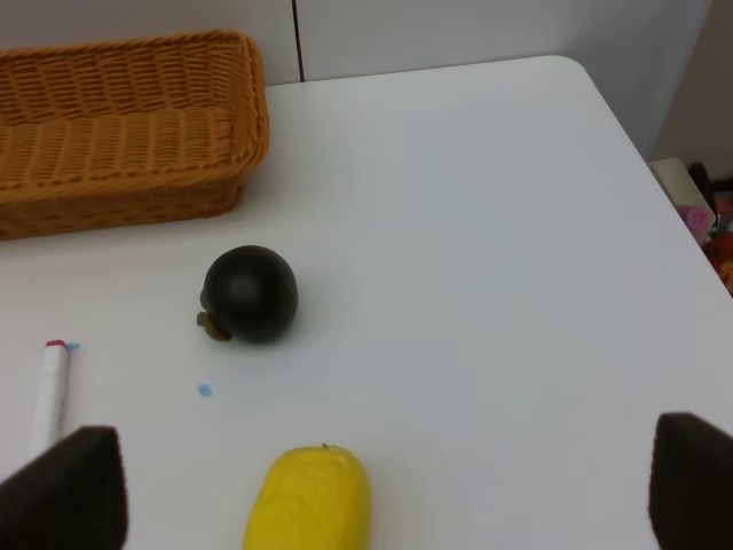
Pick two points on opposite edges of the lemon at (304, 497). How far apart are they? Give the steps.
Physical size ≈ 5.6 cm
Edge pixels: (257, 497), (370, 497)
Size in the image = 370 - 257 = 113 px
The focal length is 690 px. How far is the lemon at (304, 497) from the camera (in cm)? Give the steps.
Depth = focal length * physical size / size in the image = 690 * 5.6 / 113 = 34.2 cm
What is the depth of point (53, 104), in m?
0.61
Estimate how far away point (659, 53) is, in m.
0.70
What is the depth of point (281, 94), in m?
0.67
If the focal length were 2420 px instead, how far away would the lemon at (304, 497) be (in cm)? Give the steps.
Depth = focal length * physical size / size in the image = 2420 * 5.6 / 113 = 119.9 cm
